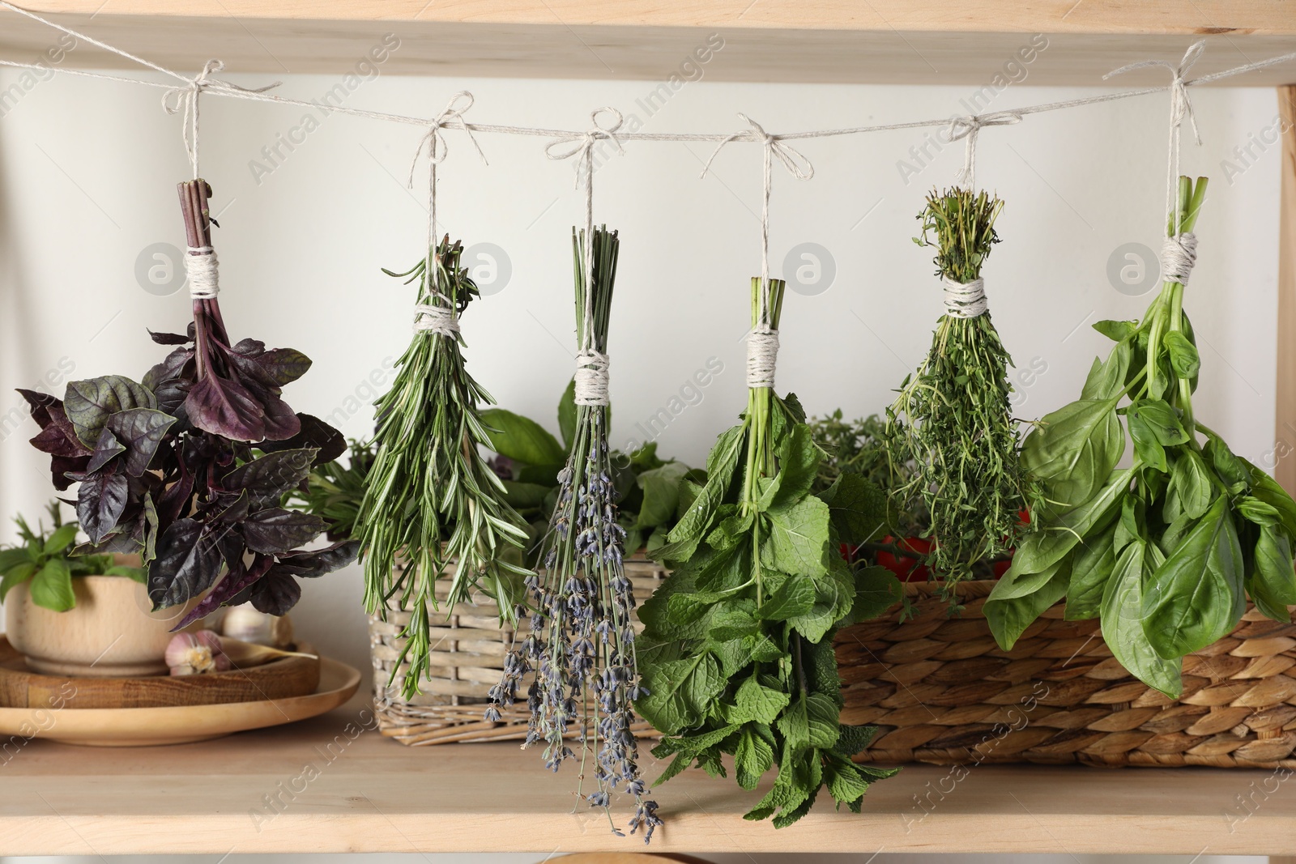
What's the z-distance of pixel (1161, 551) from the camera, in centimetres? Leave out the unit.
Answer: 77.9
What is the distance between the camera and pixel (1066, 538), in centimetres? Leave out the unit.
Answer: 79.0
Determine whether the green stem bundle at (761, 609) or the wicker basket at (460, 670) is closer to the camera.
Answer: green stem bundle
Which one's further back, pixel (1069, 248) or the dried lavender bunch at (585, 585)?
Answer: pixel (1069, 248)
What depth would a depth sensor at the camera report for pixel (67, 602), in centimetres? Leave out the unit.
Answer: 89.8
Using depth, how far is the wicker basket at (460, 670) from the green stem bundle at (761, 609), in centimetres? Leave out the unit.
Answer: 24.1
